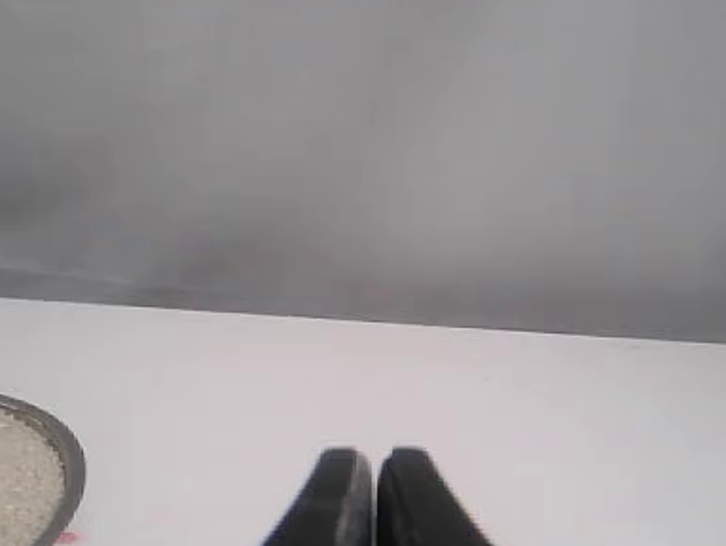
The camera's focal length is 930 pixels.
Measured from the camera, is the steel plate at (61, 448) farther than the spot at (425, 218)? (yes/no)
No

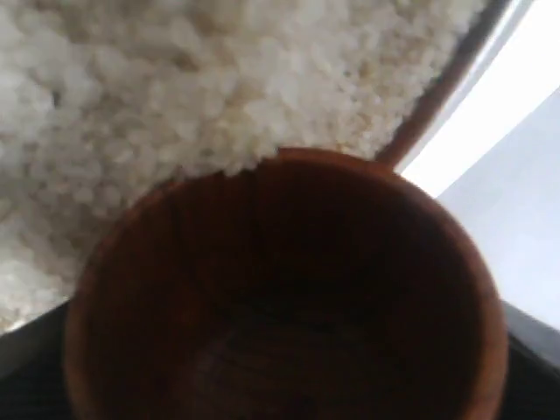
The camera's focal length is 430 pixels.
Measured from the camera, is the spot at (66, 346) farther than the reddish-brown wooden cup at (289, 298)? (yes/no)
No

